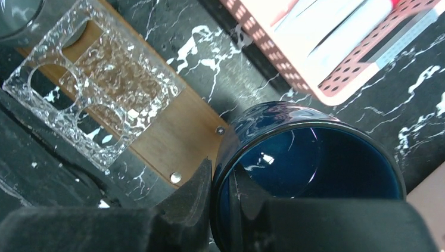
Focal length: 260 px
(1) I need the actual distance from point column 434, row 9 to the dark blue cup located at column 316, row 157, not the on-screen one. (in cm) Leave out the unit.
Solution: 20.8
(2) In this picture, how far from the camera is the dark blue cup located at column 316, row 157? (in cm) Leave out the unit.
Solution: 18.6
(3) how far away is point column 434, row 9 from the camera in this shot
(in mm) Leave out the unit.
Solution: 252
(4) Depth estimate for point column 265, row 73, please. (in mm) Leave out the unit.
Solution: 326
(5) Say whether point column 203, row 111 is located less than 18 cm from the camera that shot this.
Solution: nope
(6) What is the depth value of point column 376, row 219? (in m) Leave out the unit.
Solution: 0.032
